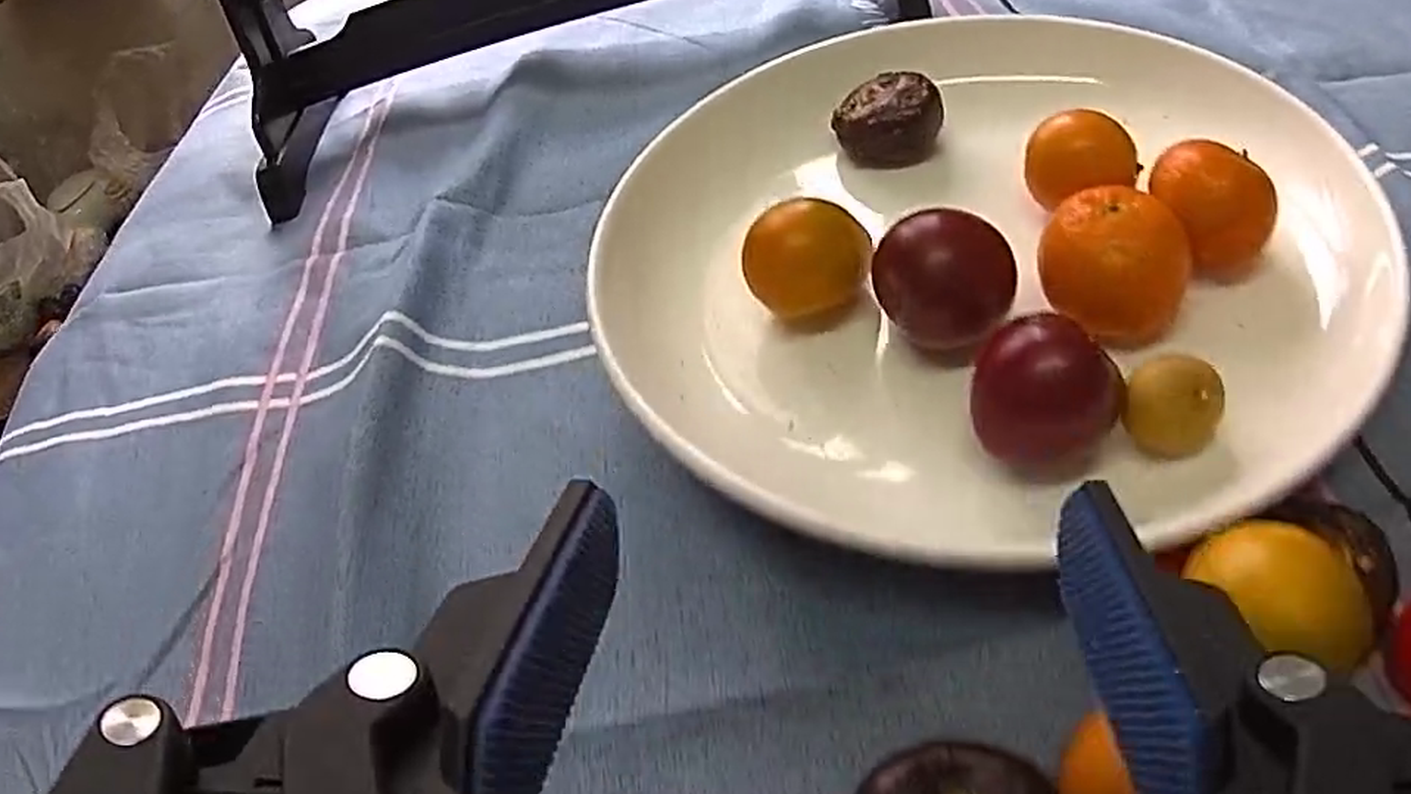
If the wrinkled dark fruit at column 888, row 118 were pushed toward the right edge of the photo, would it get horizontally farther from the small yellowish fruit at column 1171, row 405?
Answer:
no
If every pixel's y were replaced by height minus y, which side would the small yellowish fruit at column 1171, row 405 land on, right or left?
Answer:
right
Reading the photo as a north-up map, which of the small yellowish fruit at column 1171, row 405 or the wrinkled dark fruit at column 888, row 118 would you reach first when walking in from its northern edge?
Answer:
the wrinkled dark fruit
